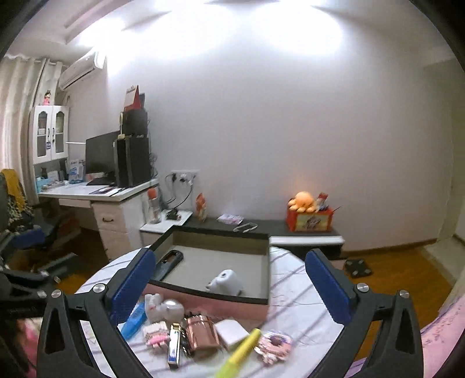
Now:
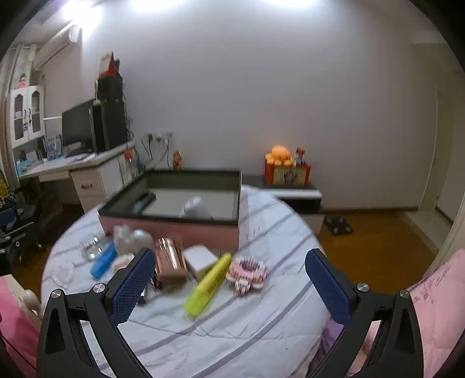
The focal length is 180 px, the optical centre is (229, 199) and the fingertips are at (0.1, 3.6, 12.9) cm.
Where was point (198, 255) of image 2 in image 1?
[228, 328]
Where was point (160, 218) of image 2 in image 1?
[191, 291]
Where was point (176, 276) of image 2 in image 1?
[208, 347]
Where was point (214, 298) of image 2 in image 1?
[243, 366]
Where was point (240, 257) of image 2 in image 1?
[269, 332]
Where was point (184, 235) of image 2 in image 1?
[215, 307]
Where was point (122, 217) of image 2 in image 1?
[153, 284]
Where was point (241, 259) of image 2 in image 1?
[270, 334]
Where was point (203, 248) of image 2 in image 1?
[234, 322]
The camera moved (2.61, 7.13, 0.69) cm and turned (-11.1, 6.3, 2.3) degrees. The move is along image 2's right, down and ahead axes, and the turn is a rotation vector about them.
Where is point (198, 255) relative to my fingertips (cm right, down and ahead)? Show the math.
In image 1: (228, 328)
Lens distortion: too large to triangulate
Estimated depth ~ 24.8 cm
Right of the camera ~ -4.5 cm
Down from the camera ~ 8.1 cm
Offset = (right, down, depth) - fingertips = (-4.5, 8.1, 24.8) - (0.1, 3.6, 12.9) = (-4.6, 4.5, 11.9) cm
Between the fingers? no
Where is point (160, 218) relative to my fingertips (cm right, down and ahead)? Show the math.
In image 1: (191, 291)
Lens distortion: too large to triangulate
Estimated depth ~ 27.2 cm
Right of the camera ~ -11.0 cm
Down from the camera ~ 3.1 cm
Offset = (right, down, depth) - fingertips = (-11.0, 3.1, 27.2) - (0.1, 3.6, 12.9) = (-11.1, -0.5, 14.3) cm
Between the fingers? no
